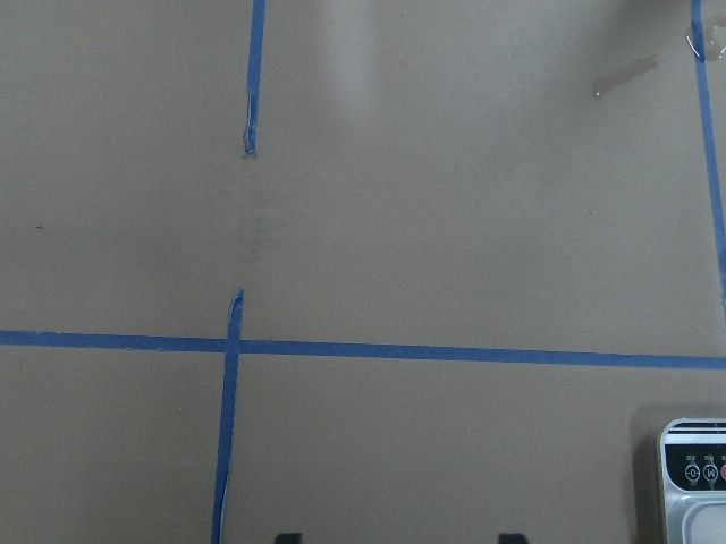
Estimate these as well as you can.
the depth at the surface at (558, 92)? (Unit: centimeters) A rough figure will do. 45 centimeters
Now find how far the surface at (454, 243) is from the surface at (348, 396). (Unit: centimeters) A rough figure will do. 14 centimeters
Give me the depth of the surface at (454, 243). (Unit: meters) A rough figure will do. 0.42 meters
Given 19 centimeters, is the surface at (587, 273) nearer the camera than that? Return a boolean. false
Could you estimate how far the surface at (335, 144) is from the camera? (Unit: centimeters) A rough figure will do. 42 centimeters
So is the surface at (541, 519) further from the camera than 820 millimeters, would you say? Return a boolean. false
